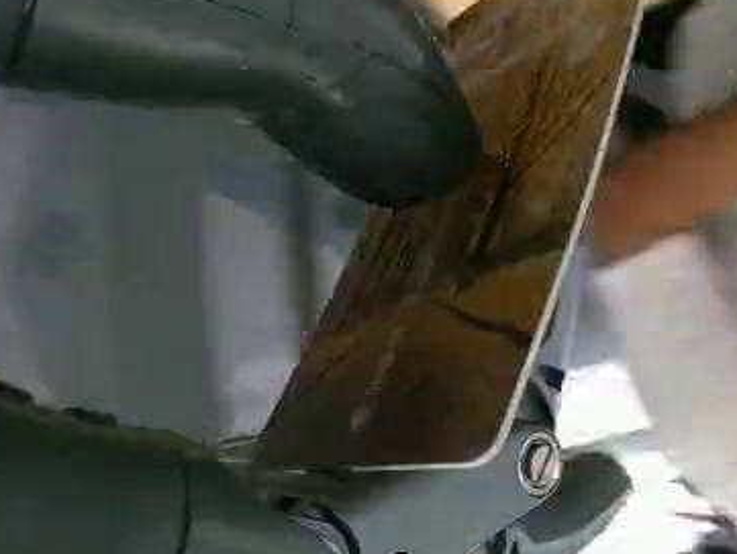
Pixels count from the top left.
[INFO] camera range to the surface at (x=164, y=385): 1.17m
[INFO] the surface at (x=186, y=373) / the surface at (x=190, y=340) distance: 0.05m
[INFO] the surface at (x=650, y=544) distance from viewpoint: 5.65m
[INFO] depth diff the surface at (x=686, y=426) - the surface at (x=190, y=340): -0.42m
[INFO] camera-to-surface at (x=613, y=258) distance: 0.83m
